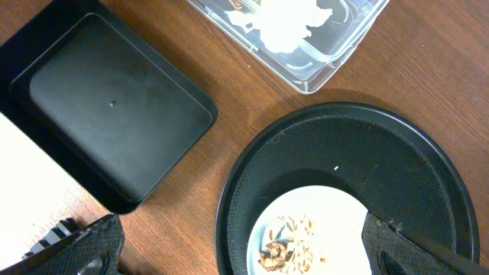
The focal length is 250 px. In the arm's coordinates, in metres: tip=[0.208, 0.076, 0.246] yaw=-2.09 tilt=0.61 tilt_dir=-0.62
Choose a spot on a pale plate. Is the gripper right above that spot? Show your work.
Pale plate: pixel (331, 208)
Where the gripper would land: (231, 189)
Error right in the image: about 0.141 m
Error up in the image: about -0.027 m
Image right, in the arm's axes = (cos(yaw), sin(yaw)) = (cos(-2.09), sin(-2.09)) = (-0.496, -0.868)
Image up, in the arm's axes = (-sin(yaw), cos(yaw)) = (0.868, -0.496)
Move = error right * image right + error up * image up = 0.141 * (-0.496, -0.868) + (-0.027) * (0.868, -0.496) = (-0.093, -0.109) m
New position = tip + move = (0.208, 0.076) + (-0.093, -0.109) = (0.115, -0.033) m
Length of the move = sqrt((-0.093)^2 + (-0.109)^2) = 0.143 m
Lined up (within 0.02 m)? 0.143 >= 0.02, so no
